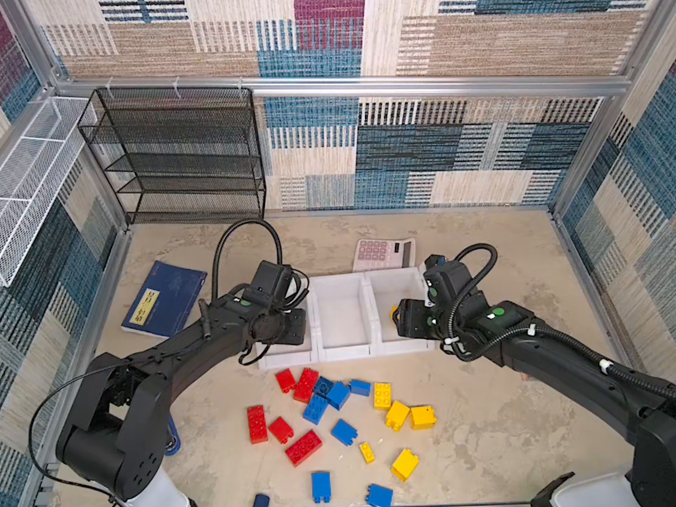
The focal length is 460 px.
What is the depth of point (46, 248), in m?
0.937
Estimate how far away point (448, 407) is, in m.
0.890
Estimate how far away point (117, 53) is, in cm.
91.1
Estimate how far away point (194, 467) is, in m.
0.829
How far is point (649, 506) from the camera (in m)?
0.468
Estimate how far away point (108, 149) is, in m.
1.099
